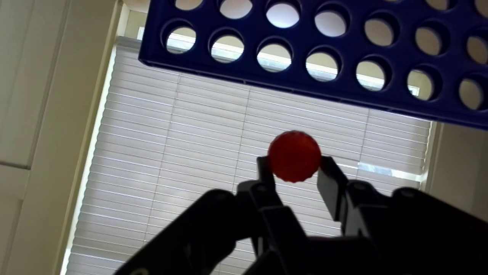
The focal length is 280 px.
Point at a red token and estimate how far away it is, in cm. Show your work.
Pixel: (294, 150)
Edges: (289, 131), (300, 181)
Apparent span = √((300 - 289)² + (181 - 131)²) = 51 px
Real span ≈ 2.9 cm
Distance from the camera = focal length · real span / apparent span = 280 · 2.9 / 51 = 15.9 cm
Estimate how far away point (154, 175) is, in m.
0.735
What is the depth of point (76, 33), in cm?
72.1
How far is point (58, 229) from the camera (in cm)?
70.5
